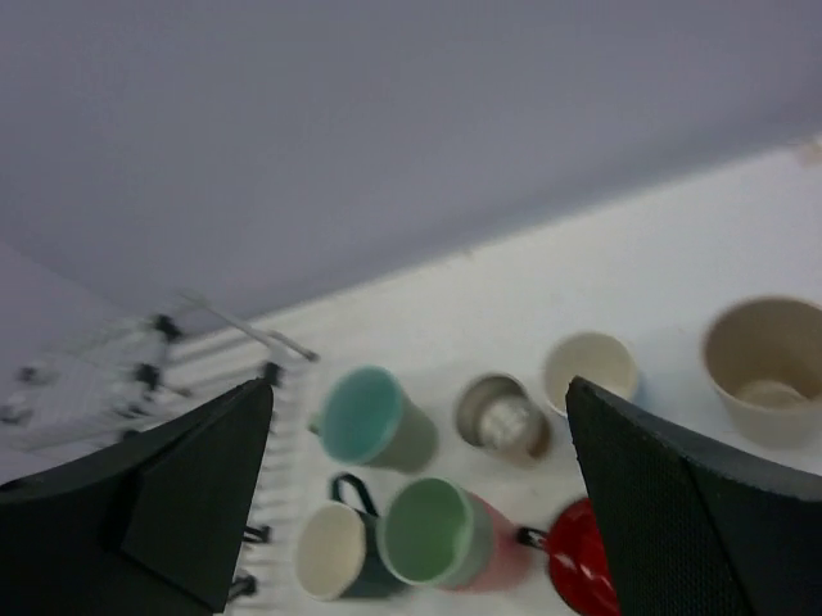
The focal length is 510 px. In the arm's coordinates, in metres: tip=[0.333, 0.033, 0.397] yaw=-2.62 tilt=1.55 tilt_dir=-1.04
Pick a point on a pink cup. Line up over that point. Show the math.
Pink cup: at (509, 564)
Where the gripper would land: (672, 589)
Offset right in the picture ~ -0.109 m
Offset up in the picture ~ 0.020 m
Picture right, in the arm's axes = (cos(yaw), sin(yaw)) = (cos(-2.62), sin(-2.62)) = (-0.867, -0.498)
Picture up, in the arm's axes = (-sin(yaw), cos(yaw)) = (0.498, -0.867)
Move = offset right * picture right + offset up * picture up = -0.109 * (-0.867, -0.498) + 0.020 * (0.498, -0.867) = (0.104, 0.037) m
Goal = tip + move = (0.333, 0.033) + (0.104, 0.037) = (0.437, 0.070) m
Distance to move = sqrt(0.104**2 + 0.037**2) = 0.110 m
Lined up before moving (within 0.02 m)? 0.110 >= 0.02, so no
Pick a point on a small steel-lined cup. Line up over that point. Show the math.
Small steel-lined cup: at (497, 420)
Where the gripper would land: (672, 589)
Offset right in the picture ~ -0.124 m
Offset up in the picture ~ 0.173 m
Picture right, in the arm's axes = (cos(yaw), sin(yaw)) = (cos(-2.62), sin(-2.62)) = (-0.867, -0.498)
Picture up, in the arm's axes = (-sin(yaw), cos(yaw)) = (0.498, -0.867)
Move = offset right * picture right + offset up * picture up = -0.124 * (-0.867, -0.498) + 0.173 * (0.498, -0.867) = (0.194, -0.088) m
Goal = tip + move = (0.333, 0.033) + (0.194, -0.088) = (0.527, -0.055) m
Distance to move = sqrt(0.194**2 + (-0.088)**2) = 0.213 m
Lined up before moving (within 0.02 m)? 0.213 >= 0.02, so no
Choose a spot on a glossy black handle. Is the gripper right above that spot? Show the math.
Glossy black handle: at (343, 478)
Where the gripper would land: (672, 589)
Offset right in the picture ~ -0.267 m
Offset up in the picture ~ 0.113 m
Picture right, in the arm's axes = (cos(yaw), sin(yaw)) = (cos(-2.62), sin(-2.62)) = (-0.867, -0.498)
Picture up, in the arm's axes = (-sin(yaw), cos(yaw)) = (0.498, -0.867)
Move = offset right * picture right + offset up * picture up = -0.267 * (-0.867, -0.498) + 0.113 * (0.498, -0.867) = (0.288, 0.035) m
Goal = tip + move = (0.333, 0.033) + (0.288, 0.035) = (0.621, 0.068) m
Distance to move = sqrt(0.288**2 + 0.035**2) = 0.290 m
Lined up (within 0.02 m)? 0.290 >= 0.02, so no
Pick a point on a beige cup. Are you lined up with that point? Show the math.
Beige cup: at (592, 356)
Where the gripper would land: (672, 589)
Offset right in the picture ~ 0.001 m
Offset up in the picture ~ 0.169 m
Picture right, in the arm's axes = (cos(yaw), sin(yaw)) = (cos(-2.62), sin(-2.62)) = (-0.867, -0.498)
Picture up, in the arm's axes = (-sin(yaw), cos(yaw)) = (0.498, -0.867)
Move = offset right * picture right + offset up * picture up = 0.001 * (-0.867, -0.498) + 0.169 * (0.498, -0.867) = (0.083, -0.147) m
Goal = tip + move = (0.333, 0.033) + (0.083, -0.147) = (0.416, -0.114) m
Distance to move = sqrt(0.083**2 + (-0.147)**2) = 0.169 m
Lined up (within 0.02 m)? 0.169 >= 0.02, so no
